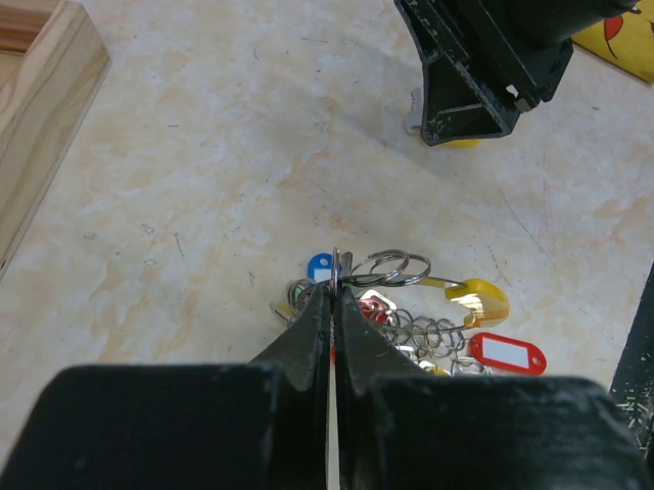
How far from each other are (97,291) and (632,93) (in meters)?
0.474

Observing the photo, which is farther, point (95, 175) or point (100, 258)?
point (95, 175)

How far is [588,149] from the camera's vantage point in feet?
1.092

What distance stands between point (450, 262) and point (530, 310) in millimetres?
62

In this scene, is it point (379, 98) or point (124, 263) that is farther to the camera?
point (379, 98)

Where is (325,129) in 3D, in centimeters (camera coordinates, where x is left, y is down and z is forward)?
(0.5, -9.4, 32.2)

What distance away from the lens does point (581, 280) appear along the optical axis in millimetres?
282

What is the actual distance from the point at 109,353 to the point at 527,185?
12.52 inches

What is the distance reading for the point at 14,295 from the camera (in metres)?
0.248

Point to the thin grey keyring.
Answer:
(393, 268)

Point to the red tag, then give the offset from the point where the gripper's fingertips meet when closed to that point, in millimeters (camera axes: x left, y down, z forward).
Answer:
[509,353], offset (-113, 50, 105)

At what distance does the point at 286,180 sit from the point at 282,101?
0.078 metres

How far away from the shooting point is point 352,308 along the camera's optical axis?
0.120 m

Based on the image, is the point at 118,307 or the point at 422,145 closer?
the point at 118,307

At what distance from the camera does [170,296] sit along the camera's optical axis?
0.839 ft

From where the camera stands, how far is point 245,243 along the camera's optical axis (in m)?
0.275

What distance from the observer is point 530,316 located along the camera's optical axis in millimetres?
268

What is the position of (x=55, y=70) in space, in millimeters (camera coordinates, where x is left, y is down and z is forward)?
(190, -120, 272)

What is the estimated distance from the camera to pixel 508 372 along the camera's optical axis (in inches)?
1.34
